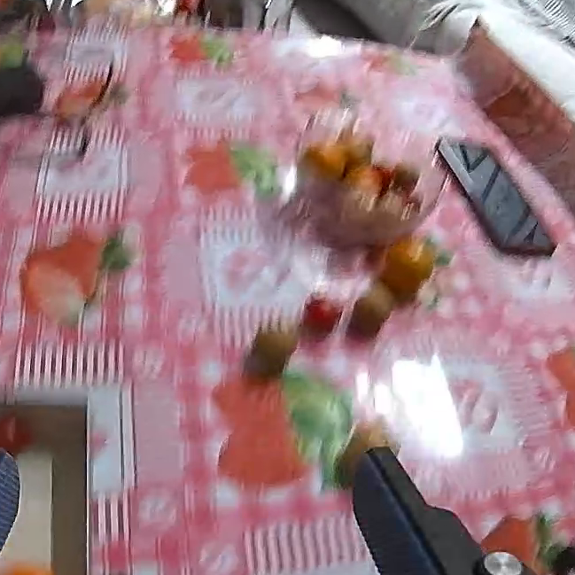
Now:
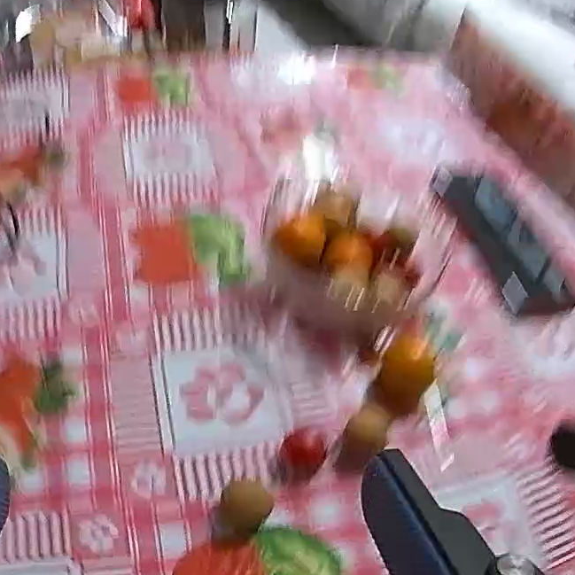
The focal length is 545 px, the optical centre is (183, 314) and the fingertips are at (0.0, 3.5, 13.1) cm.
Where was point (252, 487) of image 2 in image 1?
[278, 337]
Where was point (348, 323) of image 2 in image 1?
[358, 236]
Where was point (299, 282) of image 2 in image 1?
[321, 198]
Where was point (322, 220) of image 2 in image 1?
[343, 152]
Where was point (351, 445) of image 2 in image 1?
[359, 316]
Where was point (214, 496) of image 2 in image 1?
[246, 341]
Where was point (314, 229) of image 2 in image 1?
[337, 157]
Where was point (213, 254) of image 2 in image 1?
[251, 174]
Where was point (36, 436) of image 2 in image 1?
[98, 289]
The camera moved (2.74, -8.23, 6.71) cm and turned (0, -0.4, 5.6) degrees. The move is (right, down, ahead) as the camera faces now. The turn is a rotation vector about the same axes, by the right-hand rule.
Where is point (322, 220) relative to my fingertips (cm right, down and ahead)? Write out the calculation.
Match in image 1: (343, 152)
Lens distortion: too large to triangulate
Estimated depth ≈ 34.3 cm
Right of the camera ≈ 9.0 cm
Down from the camera ≈ -6.2 cm
From the fingertips = (right, down, depth) − fingertips = (9.0, -6.2, 34.3) − (0.0, 3.5, 13.1) = (9.0, -9.7, 21.2) cm
Is that point where the fingertips would close? no
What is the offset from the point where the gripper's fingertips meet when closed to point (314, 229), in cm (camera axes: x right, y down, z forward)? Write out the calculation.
Match in image 1: (337, 157)
Lens distortion: too large to triangulate
Estimated depth ≈ 33.2 cm
Right of the camera ≈ 8.2 cm
Down from the camera ≈ -5.3 cm
From the fingertips = (right, down, depth) − fingertips = (8.2, -5.3, 33.2) − (0.0, 3.5, 13.1) = (8.2, -8.8, 20.1) cm
Is that point where the fingertips would close? no
